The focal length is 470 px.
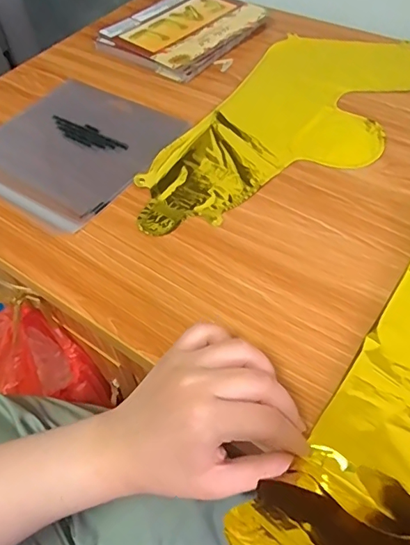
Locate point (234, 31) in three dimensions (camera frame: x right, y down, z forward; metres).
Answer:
(0.039, -0.325, 0.617)

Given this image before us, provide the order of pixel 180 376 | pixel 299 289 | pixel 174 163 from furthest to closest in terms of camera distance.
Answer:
pixel 174 163 → pixel 299 289 → pixel 180 376

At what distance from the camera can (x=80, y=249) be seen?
1.398 ft

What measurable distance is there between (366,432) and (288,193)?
0.763 ft

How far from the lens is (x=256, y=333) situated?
1.204ft

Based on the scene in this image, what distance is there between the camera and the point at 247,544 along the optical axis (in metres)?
0.203

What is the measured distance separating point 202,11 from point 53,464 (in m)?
0.609

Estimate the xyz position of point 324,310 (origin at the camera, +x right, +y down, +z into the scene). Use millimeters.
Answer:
(96, 30, 375)

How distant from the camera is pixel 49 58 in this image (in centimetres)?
62.9

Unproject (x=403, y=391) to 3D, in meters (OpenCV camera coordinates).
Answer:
(0.137, 0.082, 0.327)

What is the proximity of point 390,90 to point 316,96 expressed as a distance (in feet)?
0.286

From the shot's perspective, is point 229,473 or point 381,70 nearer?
point 229,473

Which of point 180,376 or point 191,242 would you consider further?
point 191,242

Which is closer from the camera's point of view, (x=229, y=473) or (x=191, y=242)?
(x=229, y=473)

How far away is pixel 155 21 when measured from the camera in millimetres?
642

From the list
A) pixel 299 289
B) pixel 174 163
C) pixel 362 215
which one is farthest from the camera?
pixel 174 163

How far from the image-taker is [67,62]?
615mm

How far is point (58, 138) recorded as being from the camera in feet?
1.743

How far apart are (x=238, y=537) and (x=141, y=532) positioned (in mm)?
306

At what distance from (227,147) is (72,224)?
0.603 ft

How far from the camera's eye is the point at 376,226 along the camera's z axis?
16.59 inches

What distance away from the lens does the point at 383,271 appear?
389 mm

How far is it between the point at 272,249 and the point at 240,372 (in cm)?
15.1
